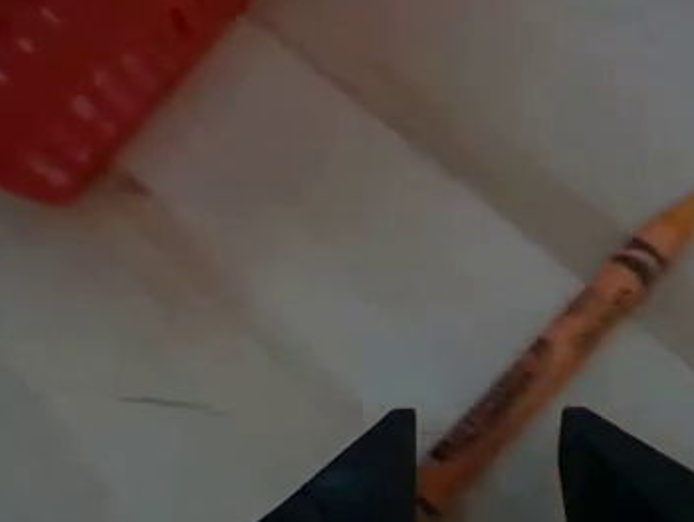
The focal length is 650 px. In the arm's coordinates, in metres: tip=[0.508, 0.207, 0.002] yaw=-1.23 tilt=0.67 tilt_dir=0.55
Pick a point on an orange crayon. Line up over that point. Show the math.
Orange crayon: at (480, 435)
Going straight down, the gripper lands at: (498, 432)
Gap right in the image ≈ -0.003 m
Gap up in the image ≈ 0.000 m
Image right, in the arm's axes = (cos(yaw), sin(yaw)) = (cos(-1.23), sin(-1.23)) = (0.334, -0.942)
Image up, in the arm's axes = (-sin(yaw), cos(yaw)) = (0.942, 0.334)
Move = gap right * image right + gap up * image up = -0.003 * (0.334, -0.942) + 0.000 * (0.942, 0.334) = (-0.001, 0.003) m
Goal = tip + move = (0.508, 0.207) + (-0.001, 0.003) = (0.507, 0.210) m
Length of the move = sqrt((-0.001)^2 + 0.003^2) = 0.003 m
Already lined up (within 0.02 m)? 0.003 < 0.02, so yes
